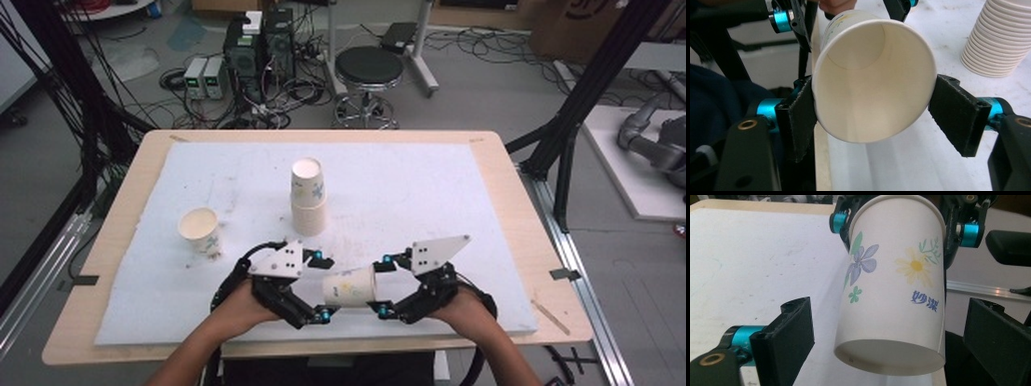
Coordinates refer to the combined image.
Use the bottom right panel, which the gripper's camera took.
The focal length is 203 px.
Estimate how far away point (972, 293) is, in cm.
113.7
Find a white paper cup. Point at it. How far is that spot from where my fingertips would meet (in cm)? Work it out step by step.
Where the fingertips would meet: at (888, 319), depth ≈ 11.4 cm
White paper cup: at (892, 288), depth ≈ 7.8 cm
Forward = object depth − fingertip depth = 7.8 − 11.4 = -3.6 cm
Right of the fingertips ≈ -0.1 cm
Down from the fingertips ≈ -1.4 cm
Total distance = √(forward² + right² + down²) = √((-3.6)² + (-0.1)² + (-1.4)²) = 3.9 cm
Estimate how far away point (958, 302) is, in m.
1.088
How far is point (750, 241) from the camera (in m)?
0.363
